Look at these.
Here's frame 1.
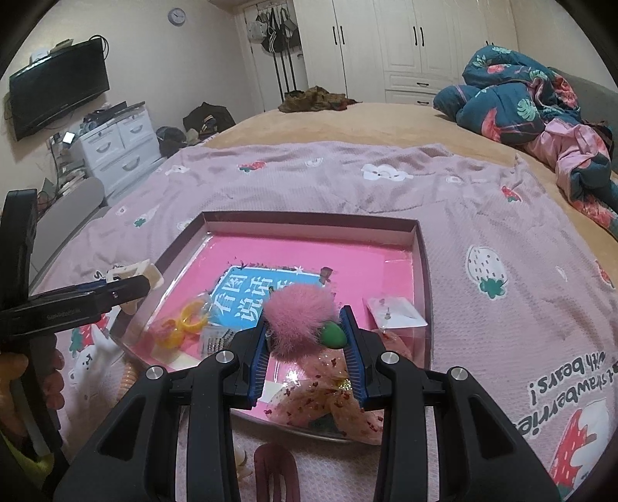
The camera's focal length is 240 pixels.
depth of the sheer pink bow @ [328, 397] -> around 14.6 cm
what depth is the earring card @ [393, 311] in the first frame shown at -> around 17.8 cm
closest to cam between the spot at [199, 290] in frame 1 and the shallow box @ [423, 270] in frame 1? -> the shallow box @ [423, 270] in frame 1
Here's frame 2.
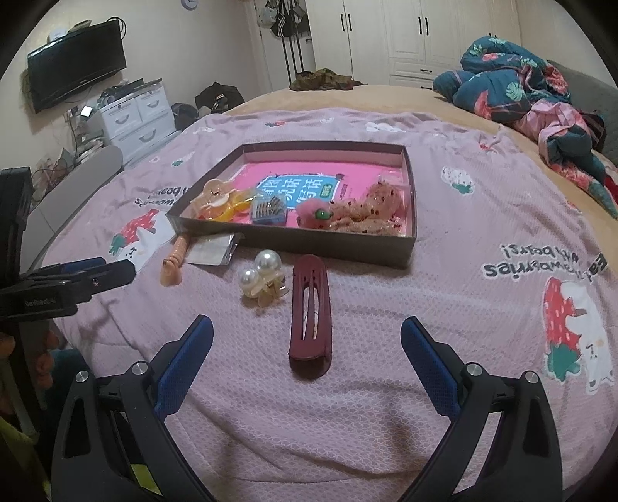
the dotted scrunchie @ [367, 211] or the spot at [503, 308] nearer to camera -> the spot at [503, 308]
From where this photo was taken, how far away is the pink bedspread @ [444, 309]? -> around 17.4 cm
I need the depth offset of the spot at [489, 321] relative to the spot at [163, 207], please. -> around -21.0 cm
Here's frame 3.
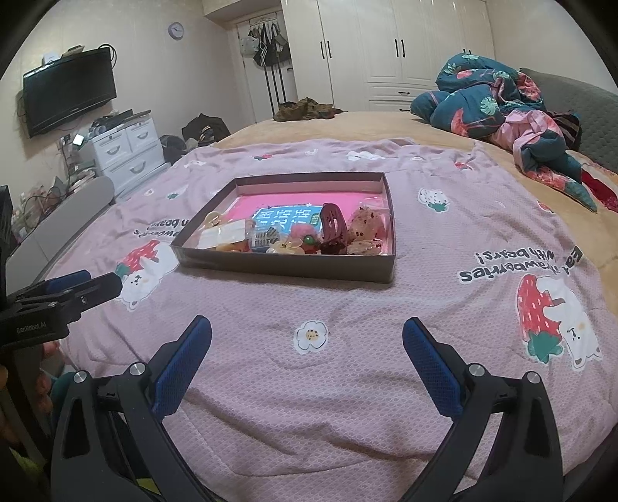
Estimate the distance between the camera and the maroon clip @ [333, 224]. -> around 31.3 cm
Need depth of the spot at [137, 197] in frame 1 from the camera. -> around 51.6 cm
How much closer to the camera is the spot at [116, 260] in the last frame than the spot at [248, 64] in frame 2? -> 203.8 cm
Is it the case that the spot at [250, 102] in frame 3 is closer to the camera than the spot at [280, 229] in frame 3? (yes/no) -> no
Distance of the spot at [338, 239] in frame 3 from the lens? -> around 26.2 cm
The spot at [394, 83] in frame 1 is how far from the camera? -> around 182.2 cm
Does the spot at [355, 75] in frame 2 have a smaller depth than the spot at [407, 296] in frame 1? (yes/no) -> no
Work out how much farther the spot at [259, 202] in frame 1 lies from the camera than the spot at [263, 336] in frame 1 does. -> around 29.3 cm
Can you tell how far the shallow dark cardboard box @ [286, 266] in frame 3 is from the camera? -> around 27.3 cm
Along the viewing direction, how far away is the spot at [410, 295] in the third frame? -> around 23.1 cm
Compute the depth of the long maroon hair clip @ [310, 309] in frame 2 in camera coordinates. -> around 19.5 cm
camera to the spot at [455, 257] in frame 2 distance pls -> around 21.2 cm
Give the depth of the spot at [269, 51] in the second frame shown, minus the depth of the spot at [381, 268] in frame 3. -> 217.3 cm
